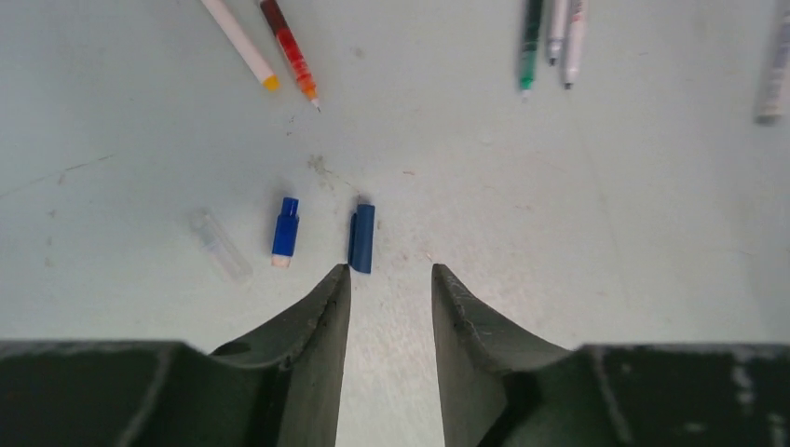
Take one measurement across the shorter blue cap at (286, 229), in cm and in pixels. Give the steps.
True span ≈ 3.9 cm
Edge pixels: (281, 265), (291, 197)
Span in pixels = √((291 − 281)² + (265 − 197)²) = 69 px
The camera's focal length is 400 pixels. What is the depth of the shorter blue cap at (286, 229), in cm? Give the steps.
Depth = focal length × true span / span in pixels = 400 × 3.9 / 69 = 22.6 cm
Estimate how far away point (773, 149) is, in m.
0.299
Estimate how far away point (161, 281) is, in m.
0.231
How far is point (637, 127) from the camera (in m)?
0.277
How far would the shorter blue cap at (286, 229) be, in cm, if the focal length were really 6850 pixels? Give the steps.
Depth = focal length × true span / span in pixels = 6850 × 3.9 / 69 = 387.2 cm
